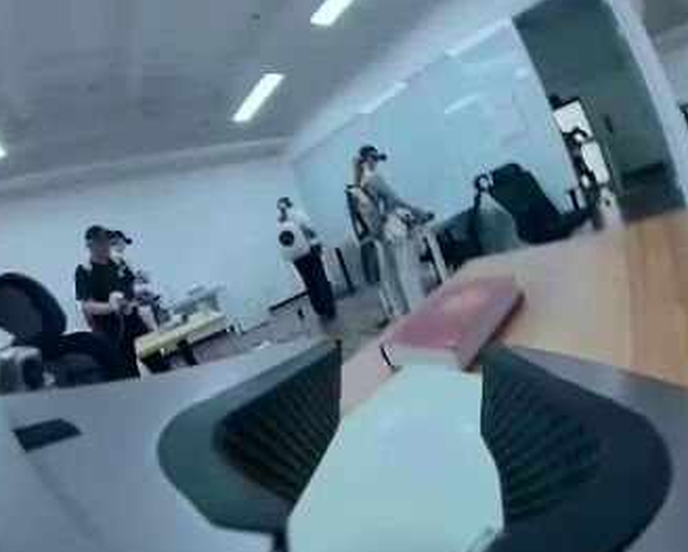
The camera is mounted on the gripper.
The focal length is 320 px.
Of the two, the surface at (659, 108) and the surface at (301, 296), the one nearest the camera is the surface at (659, 108).
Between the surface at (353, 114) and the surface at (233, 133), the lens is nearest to the surface at (353, 114).
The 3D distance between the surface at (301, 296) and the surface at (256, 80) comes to 11.6 ft.
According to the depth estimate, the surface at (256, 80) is 13.9 ft from the camera.
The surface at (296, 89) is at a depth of 14.7 ft.
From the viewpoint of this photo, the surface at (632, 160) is 11.8 ft away.
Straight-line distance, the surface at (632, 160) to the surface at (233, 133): 22.0 ft.
